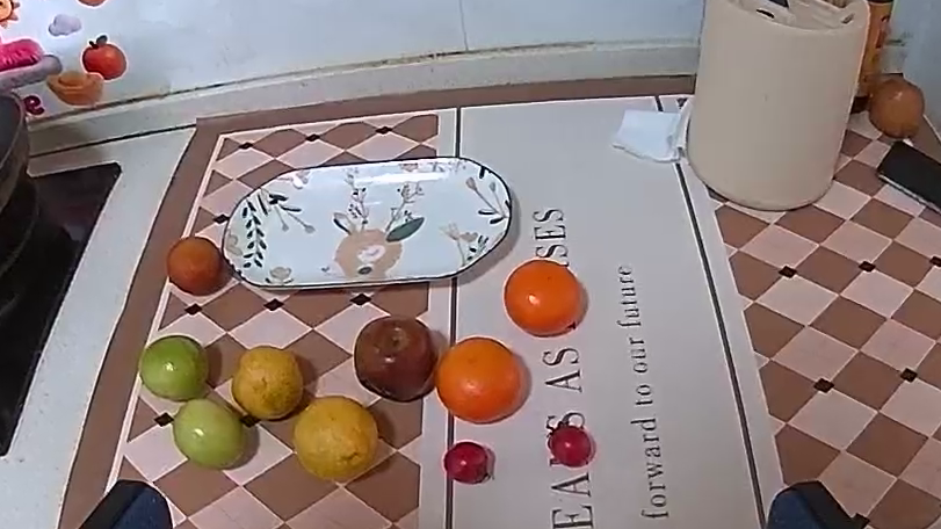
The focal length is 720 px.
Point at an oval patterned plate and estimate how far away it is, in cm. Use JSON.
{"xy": [418, 218], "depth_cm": 68.3}
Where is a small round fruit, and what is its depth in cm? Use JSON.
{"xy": [334, 433], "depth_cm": 48.6}
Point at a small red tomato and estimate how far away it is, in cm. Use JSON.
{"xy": [470, 464], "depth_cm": 50.1}
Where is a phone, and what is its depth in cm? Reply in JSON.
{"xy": [914, 171], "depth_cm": 65.2}
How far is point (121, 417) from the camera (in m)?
0.58
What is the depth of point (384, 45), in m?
0.79
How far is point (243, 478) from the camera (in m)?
0.53
